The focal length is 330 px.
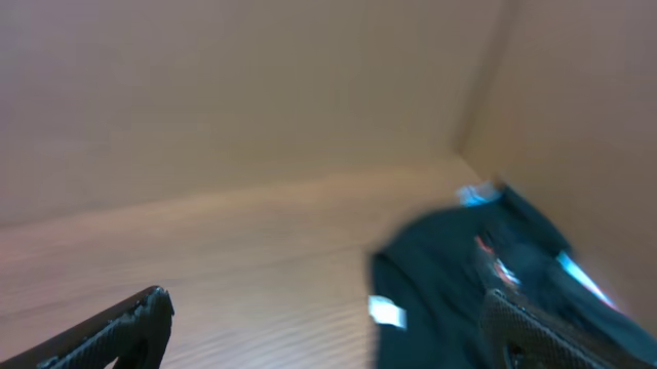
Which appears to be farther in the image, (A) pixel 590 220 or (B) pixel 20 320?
(A) pixel 590 220

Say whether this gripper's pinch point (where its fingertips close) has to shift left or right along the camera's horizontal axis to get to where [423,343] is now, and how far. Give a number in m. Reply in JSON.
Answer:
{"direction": "right", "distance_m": 0.117}

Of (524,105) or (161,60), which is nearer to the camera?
(161,60)

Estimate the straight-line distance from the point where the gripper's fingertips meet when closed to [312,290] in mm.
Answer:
370

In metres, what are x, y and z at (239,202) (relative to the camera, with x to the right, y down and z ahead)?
(-0.144, 0.032, 0.560)

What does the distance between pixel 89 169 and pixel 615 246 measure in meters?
0.751

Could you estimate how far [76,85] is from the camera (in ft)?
1.308

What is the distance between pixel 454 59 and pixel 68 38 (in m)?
0.530

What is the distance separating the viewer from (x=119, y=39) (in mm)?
381

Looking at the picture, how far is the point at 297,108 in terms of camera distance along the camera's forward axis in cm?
51.5

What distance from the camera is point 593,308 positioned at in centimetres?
43.5

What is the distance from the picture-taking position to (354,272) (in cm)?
47.3

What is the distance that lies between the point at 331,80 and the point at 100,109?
31.5cm

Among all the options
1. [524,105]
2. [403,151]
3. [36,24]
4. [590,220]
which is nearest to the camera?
[36,24]

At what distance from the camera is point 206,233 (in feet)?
1.675

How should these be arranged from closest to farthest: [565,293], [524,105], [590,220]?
[565,293] < [590,220] < [524,105]

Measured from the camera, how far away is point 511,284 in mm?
462

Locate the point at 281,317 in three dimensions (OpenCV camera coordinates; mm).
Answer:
(-55, 169, 419)

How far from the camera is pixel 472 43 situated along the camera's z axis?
53.5 centimetres

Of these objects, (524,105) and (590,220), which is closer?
(590,220)

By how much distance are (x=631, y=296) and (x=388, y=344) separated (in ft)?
1.119

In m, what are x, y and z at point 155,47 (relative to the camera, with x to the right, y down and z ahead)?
(-0.205, -0.164, 0.399)

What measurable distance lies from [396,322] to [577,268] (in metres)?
0.308

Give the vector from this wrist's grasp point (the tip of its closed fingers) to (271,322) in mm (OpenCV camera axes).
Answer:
(-67, 138, 318)

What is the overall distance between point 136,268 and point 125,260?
2.2 cm

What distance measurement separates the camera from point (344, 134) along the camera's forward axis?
1.904ft

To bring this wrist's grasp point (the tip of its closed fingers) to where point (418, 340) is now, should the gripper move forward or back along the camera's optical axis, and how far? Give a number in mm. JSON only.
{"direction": "forward", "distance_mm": 301}
